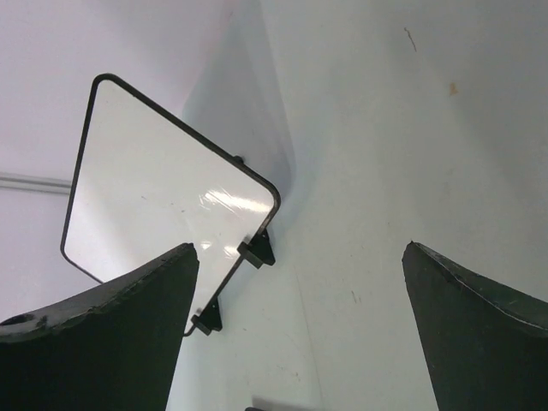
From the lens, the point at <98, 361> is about 8.0 cm away.
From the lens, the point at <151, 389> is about 10.8 cm away.
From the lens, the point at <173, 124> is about 35.0 cm away.
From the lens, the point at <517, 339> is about 6.8 cm away.
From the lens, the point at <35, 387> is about 6.4 cm away.
